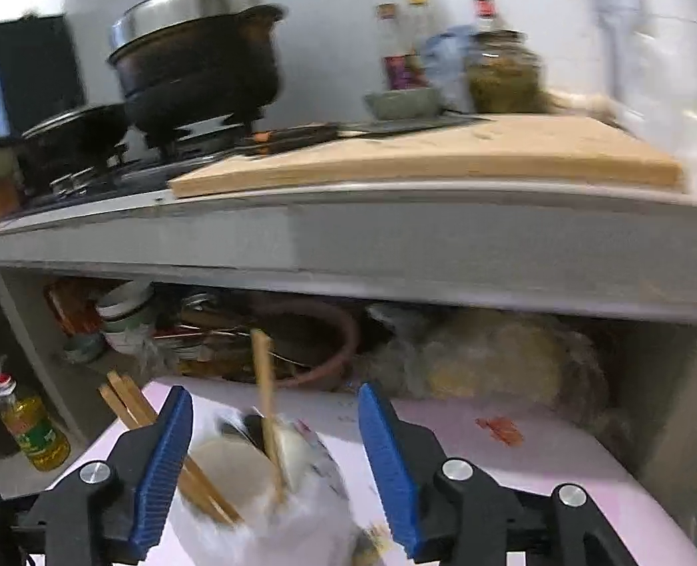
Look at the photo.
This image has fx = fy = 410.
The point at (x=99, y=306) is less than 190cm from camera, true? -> Yes.
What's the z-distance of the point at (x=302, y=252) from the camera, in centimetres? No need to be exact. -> 33cm.
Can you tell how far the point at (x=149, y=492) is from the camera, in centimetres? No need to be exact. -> Looks like 7cm.
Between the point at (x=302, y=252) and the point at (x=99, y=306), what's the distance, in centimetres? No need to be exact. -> Somewhere around 74cm.
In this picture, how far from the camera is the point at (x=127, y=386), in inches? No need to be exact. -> Roughly 8in from the viewpoint.
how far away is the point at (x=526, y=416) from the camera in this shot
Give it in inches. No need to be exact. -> About 18in from the camera.
